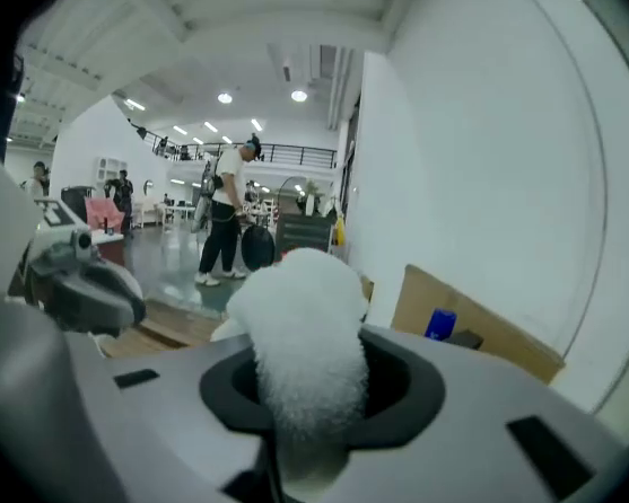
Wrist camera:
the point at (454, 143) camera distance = 39.0 cm
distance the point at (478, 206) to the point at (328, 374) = 51.8 cm
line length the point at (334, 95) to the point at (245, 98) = 320.9 cm
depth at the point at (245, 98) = 442.6 cm
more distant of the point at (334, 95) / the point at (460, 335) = The point at (334, 95)
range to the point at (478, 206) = 32.5 cm
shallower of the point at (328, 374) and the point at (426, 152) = The point at (328, 374)
